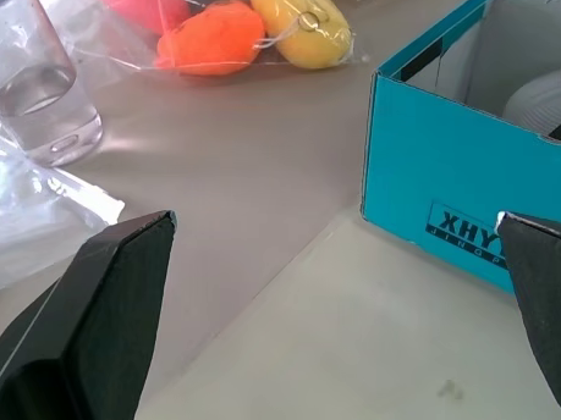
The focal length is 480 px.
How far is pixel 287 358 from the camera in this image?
22.4 centimetres

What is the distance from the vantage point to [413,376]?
0.671ft

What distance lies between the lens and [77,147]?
0.36 meters

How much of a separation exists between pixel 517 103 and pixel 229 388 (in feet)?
0.63

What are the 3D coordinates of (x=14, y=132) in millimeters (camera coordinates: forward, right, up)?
(331, -181, 53)

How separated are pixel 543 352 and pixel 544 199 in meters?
0.11

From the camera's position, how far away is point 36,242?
0.30 meters

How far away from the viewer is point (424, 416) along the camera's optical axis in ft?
0.64

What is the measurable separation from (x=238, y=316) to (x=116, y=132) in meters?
0.20

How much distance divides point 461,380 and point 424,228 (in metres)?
0.07

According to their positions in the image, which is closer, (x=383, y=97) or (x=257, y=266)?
(x=383, y=97)

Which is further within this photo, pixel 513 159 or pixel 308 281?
pixel 308 281

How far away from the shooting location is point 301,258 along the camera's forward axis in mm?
259

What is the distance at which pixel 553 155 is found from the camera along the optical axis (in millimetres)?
166

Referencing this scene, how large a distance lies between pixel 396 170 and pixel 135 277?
162mm

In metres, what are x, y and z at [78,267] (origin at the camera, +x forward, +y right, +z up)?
(0.074, -0.030, -0.009)

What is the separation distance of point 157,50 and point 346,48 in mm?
146

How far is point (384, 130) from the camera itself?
208mm

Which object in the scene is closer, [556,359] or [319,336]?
[556,359]

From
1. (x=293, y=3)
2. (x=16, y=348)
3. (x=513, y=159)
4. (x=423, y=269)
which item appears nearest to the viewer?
(x=16, y=348)

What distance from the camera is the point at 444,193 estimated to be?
0.687ft

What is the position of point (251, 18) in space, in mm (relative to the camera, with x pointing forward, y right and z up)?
(342, -21, 136)

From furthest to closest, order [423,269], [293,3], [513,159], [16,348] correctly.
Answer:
[293,3]
[423,269]
[513,159]
[16,348]
